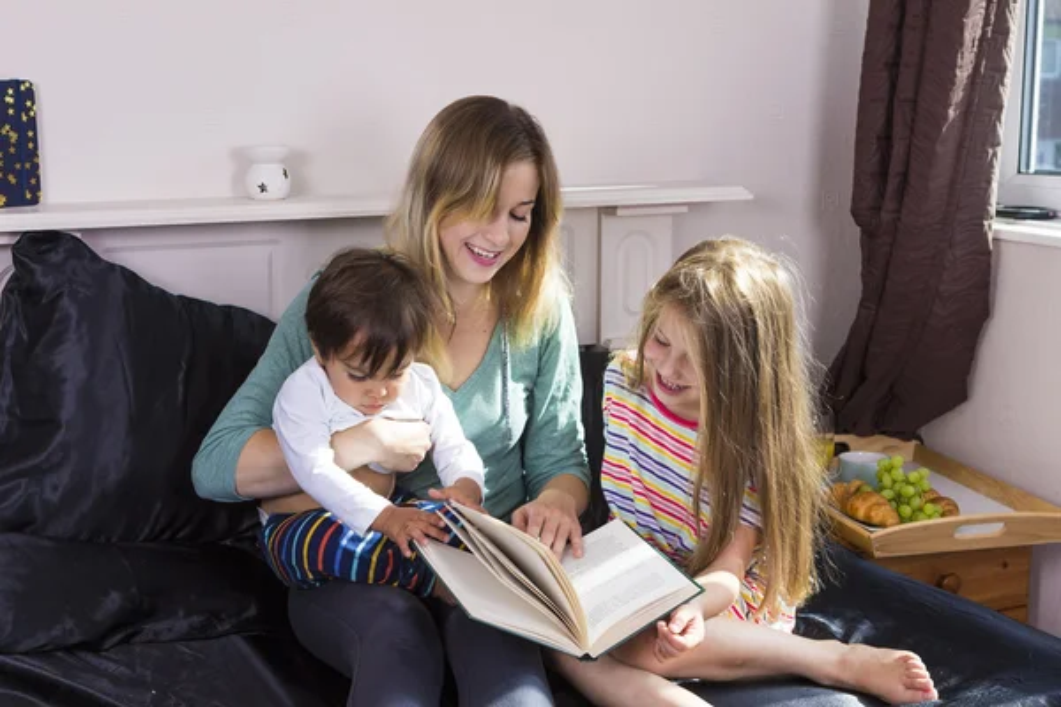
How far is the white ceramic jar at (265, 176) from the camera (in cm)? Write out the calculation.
Edge pixels: (267, 145), (267, 200)
Real size ≈ 8.9 cm
Apparent size = 200 - 145 = 55 px
Focal length ≈ 1270 px
Depth = focal length × real size / apparent size = 1270 × 8.9 / 55 = 205.5 cm
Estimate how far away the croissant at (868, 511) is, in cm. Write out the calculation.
Edge pixels: (845, 503), (899, 523)
Real size ≈ 9.4 cm
Apparent size = √((899 - 845)² + (523 - 503)²) = 58 px
Depth = focal length × real size / apparent size = 1270 × 9.4 / 58 = 205.8 cm
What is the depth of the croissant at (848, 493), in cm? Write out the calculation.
Edge pixels: (833, 506), (864, 481)
Real size ≈ 6.7 cm
Apparent size = √((864 - 833)² + (506 - 481)²) = 40 px
Depth = focal length × real size / apparent size = 1270 × 6.7 / 40 = 212.7 cm
